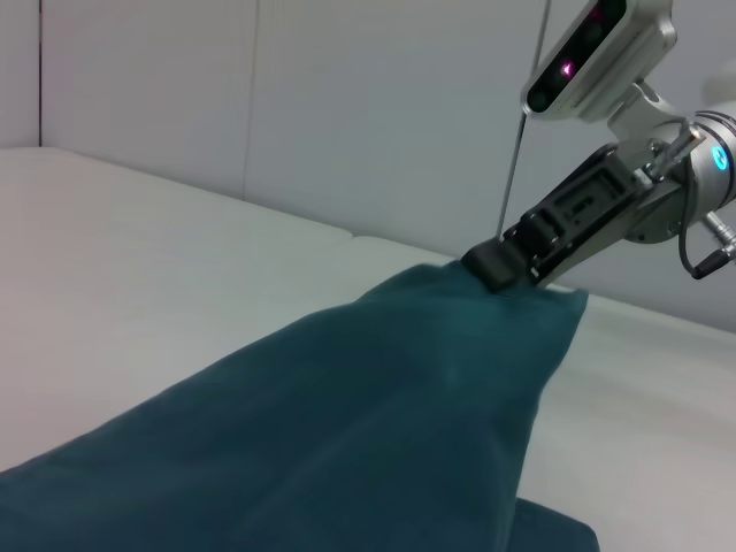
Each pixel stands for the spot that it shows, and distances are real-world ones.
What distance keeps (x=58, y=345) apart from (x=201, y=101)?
23.49 inches

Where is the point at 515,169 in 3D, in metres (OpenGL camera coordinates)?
(0.189, 0.135, -0.854)

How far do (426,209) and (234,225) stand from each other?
24.9cm

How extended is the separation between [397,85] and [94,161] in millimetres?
516

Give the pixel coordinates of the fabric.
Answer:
(380, 424)

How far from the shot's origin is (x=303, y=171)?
0.982m

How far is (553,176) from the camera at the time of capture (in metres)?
0.836

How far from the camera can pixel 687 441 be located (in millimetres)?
517

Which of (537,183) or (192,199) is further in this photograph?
(192,199)

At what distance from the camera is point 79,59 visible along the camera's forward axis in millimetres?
1092

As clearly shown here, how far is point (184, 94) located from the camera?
1.031 meters

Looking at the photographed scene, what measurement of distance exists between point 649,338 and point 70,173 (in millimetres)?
799

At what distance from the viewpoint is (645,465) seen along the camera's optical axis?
473 millimetres

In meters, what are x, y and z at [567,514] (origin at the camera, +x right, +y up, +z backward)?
(0.119, -0.135, -0.406)

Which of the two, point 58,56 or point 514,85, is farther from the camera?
point 58,56

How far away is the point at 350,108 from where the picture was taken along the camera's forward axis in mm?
927

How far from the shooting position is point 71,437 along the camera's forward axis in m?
0.405

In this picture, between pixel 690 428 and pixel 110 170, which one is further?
pixel 110 170
